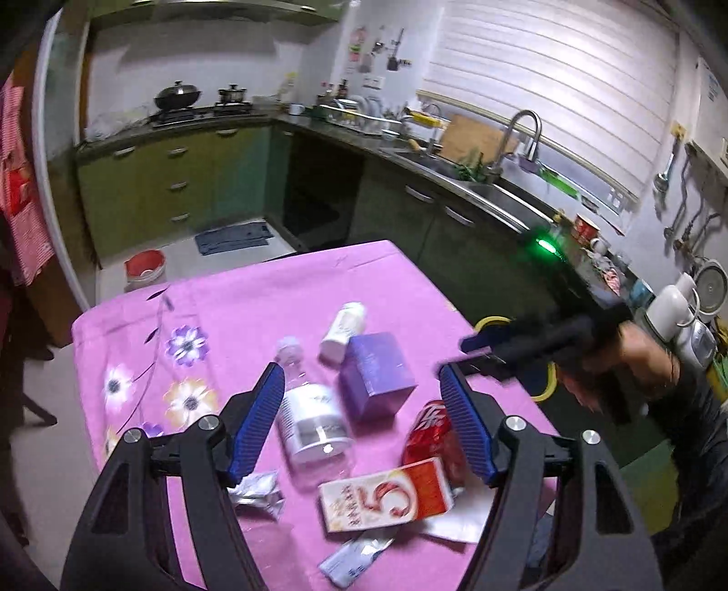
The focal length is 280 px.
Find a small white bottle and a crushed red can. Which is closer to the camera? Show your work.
Small white bottle: at (347, 325), depth ≈ 36.5 cm
Crushed red can: at (433, 438), depth ≈ 25.7 cm
Compare the depths: 25.7 < 36.5
Closer to the camera: crushed red can
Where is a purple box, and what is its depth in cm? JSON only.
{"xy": [377, 382], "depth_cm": 27.4}
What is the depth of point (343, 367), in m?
0.340
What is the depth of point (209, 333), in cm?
34.7
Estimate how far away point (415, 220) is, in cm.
102.7
